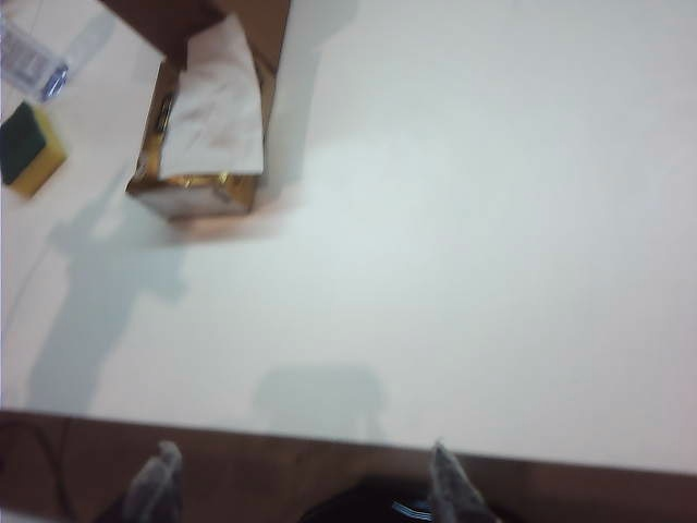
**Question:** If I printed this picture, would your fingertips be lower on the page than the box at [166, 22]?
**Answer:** yes

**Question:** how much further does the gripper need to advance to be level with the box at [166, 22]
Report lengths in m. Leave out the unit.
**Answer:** 0.402

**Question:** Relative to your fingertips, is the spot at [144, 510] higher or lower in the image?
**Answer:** lower

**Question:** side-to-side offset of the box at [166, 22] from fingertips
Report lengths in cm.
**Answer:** 16.0 to the left

